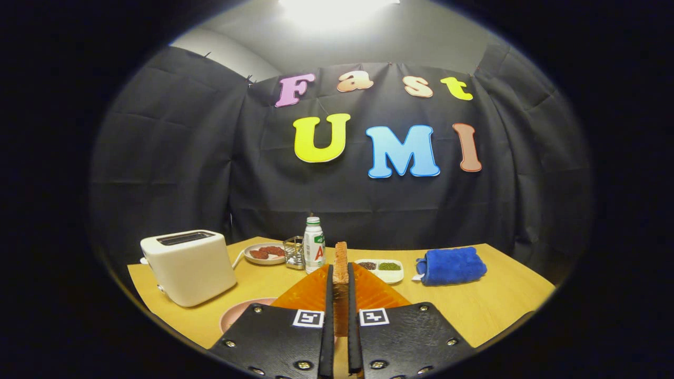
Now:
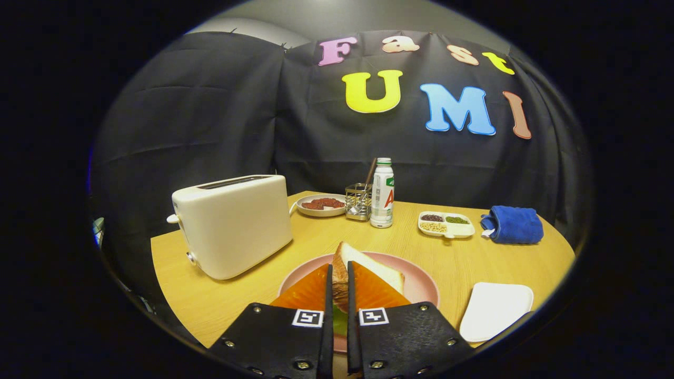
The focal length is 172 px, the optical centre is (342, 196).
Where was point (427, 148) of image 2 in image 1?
[369, 196]
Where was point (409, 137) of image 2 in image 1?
[352, 185]
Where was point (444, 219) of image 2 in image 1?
[377, 266]
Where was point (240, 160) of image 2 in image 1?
[197, 204]
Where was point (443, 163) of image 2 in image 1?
[384, 208]
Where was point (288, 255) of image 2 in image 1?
[233, 298]
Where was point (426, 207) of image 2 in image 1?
[364, 254]
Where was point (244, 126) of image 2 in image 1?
[202, 168]
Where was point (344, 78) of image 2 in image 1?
[295, 123]
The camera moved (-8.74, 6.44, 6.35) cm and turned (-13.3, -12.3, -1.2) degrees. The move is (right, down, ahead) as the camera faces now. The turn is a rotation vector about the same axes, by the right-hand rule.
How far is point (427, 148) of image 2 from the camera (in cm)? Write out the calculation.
Match in image 1: (369, 196)
Lens distortion: too large to triangulate
Estimated depth ≈ 67.4 cm
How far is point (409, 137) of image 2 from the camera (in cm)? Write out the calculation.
Match in image 1: (352, 185)
Lens distortion: too large to triangulate
Estimated depth ≈ 69.5 cm
